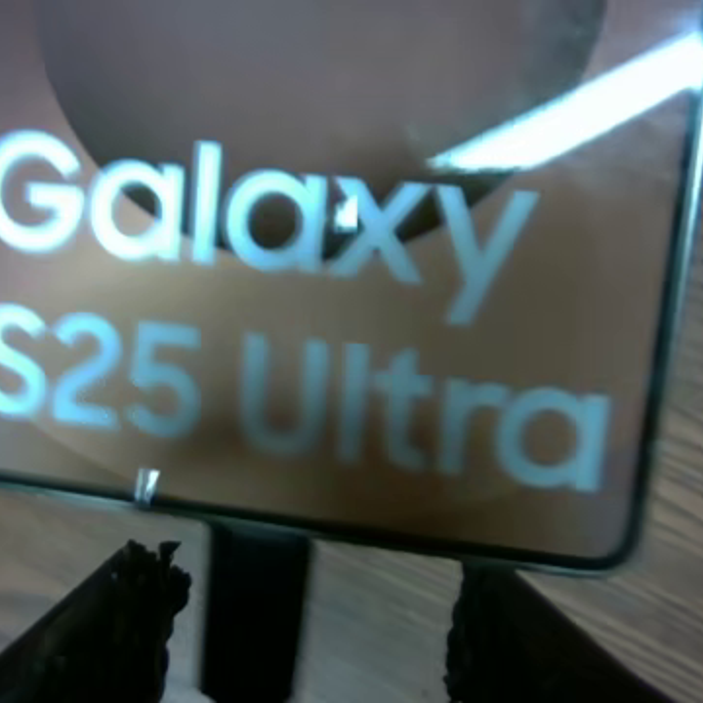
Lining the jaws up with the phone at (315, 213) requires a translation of 0.0 cm to the left and 5.7 cm up.
